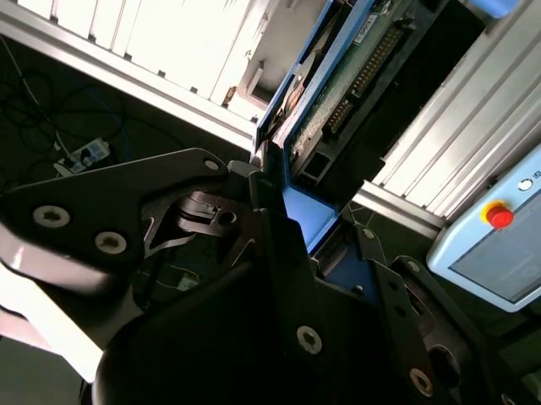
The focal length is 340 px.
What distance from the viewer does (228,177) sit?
115mm

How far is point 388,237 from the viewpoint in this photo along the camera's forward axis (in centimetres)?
155.2

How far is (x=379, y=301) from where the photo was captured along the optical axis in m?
0.089

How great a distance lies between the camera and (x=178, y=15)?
1.158 ft

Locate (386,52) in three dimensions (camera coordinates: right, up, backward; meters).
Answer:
(0.039, 0.049, -0.111)

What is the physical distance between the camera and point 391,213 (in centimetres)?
49.1

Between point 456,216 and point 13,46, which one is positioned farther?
point 13,46

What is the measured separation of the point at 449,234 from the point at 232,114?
345mm

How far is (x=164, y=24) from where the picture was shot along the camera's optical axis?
0.357 metres

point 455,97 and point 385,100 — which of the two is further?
point 455,97

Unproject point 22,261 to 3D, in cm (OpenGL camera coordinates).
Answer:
(-4.7, -1.1, -6.3)

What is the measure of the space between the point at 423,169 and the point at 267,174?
39.3cm

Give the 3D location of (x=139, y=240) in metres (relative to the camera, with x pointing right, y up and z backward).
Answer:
(-0.028, -0.008, -0.072)

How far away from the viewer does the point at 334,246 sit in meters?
0.130

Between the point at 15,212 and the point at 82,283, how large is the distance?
19 millimetres

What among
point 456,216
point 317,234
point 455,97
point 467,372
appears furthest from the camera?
point 456,216

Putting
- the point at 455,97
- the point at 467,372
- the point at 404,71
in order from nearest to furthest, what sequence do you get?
the point at 467,372
the point at 404,71
the point at 455,97

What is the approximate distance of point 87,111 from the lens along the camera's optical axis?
122.2cm

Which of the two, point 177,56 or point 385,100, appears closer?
point 385,100

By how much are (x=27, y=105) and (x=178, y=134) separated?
0.546 m

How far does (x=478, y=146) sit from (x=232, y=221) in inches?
17.46

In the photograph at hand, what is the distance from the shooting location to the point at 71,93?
1188 millimetres

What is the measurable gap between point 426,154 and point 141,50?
374mm
